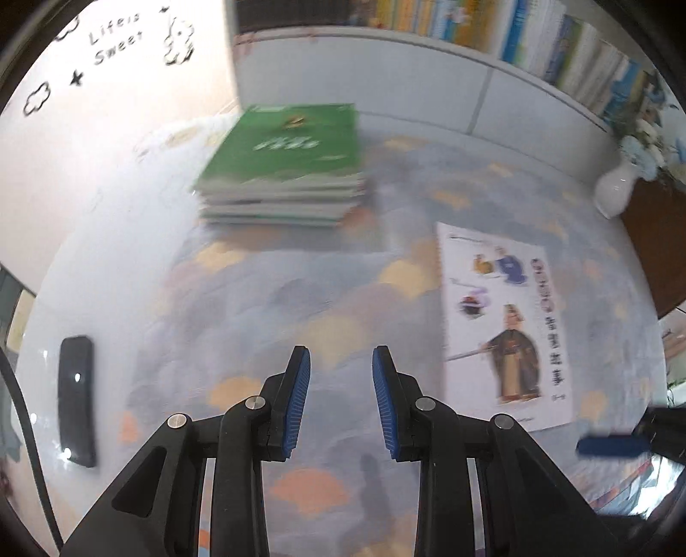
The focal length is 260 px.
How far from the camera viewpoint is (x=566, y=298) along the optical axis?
0.224 m

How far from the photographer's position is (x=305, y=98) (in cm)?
40.1

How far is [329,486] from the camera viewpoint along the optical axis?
14.7 cm

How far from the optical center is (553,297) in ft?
0.736

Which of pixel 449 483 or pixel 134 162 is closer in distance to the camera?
pixel 449 483

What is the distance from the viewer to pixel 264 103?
1.355 ft

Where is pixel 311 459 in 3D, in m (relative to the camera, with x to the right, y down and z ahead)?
(-0.021, 0.123, 0.157)

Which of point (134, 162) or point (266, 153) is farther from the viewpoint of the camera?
point (134, 162)

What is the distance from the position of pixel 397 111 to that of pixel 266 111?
247 millimetres

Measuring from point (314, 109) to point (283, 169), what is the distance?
6.24 inches

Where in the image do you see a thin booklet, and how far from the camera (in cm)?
(501, 325), 21.0 cm

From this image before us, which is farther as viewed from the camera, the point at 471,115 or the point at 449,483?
the point at 471,115

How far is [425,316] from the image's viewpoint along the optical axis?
0.213 meters

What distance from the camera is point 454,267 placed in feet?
0.780

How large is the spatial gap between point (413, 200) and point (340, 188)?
0.094m

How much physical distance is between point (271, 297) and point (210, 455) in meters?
0.165

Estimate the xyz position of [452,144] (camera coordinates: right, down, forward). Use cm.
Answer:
(18.6, -23.5, 36.3)

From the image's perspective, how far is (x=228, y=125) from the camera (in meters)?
0.393
